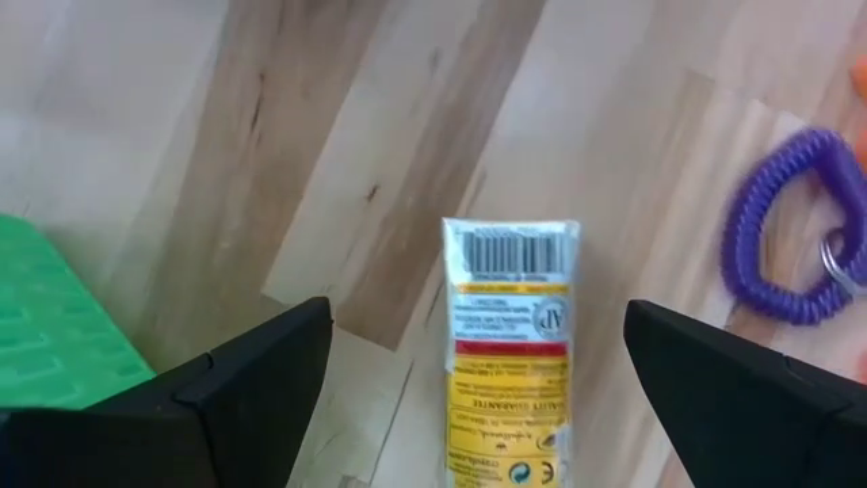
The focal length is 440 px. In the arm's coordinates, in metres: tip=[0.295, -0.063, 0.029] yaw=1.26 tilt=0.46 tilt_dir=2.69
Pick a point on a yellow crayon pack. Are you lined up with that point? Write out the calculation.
Yellow crayon pack: at (508, 355)
Going straight down, the gripper lands at: (474, 322)
Offset right in the image ≈ 0.009 m
Offset up in the image ≈ -0.008 m
Image right, in the arm's axes = (cos(yaw), sin(yaw)) = (cos(1.26), sin(1.26)) = (0.306, 0.952)
Image up, in the arm's axes = (-sin(yaw), cos(yaw)) = (-0.952, 0.306)
Move = offset right * image right + offset up * image up = 0.009 * (0.306, 0.952) + (-0.008) * (-0.952, 0.306) = (0.010, 0.006) m
Goal = tip + move = (0.295, -0.063) + (0.010, 0.006) = (0.305, -0.057) m
Distance to move = sqrt(0.010^2 + 0.006^2) = 0.012 m
Lined up (within 0.02 m)? 0.012 < 0.02, so yes
